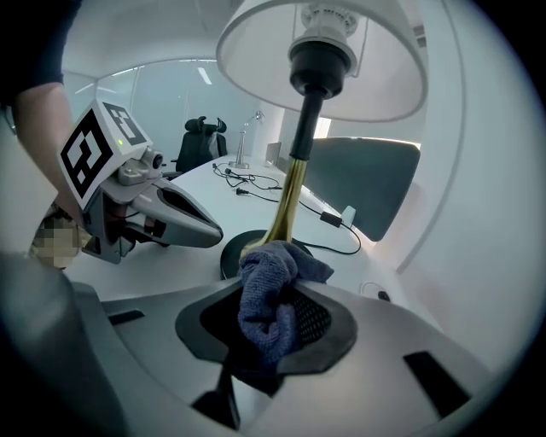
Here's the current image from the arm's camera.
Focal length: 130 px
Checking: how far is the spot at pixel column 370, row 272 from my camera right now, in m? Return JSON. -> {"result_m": 0.204}
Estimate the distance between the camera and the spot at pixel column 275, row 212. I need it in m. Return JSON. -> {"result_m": 0.347}
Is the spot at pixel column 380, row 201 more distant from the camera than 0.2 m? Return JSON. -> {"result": true}
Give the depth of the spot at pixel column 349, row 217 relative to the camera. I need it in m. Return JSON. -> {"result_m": 0.341}
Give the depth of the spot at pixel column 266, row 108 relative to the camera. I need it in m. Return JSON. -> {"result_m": 1.776}
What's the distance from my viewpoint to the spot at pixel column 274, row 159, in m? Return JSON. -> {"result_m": 1.361}
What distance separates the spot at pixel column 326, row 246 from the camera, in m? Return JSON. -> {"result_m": 0.253}
